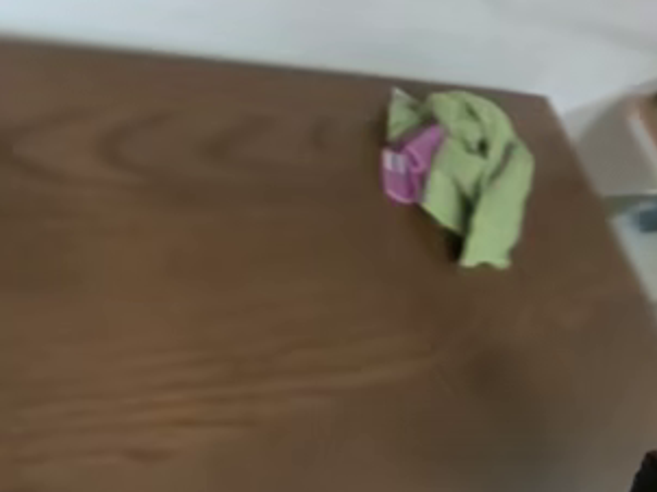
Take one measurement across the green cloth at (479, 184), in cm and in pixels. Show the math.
Real size ~ 19.6 cm
Opposite edges: (426, 98), (515, 243)
Size in the image = sqrt((515 - 426)**2 + (243 - 98)**2) = 170 px
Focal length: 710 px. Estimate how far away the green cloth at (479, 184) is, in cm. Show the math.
Depth = focal length * real size / size in the image = 710 * 19.6 / 170 = 81.9 cm
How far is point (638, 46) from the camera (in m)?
1.166
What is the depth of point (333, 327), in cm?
64.1
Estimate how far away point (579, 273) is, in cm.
94.6
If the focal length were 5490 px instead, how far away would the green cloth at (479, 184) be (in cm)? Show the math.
Depth = focal length * real size / size in the image = 5490 * 19.6 / 170 = 633.0 cm
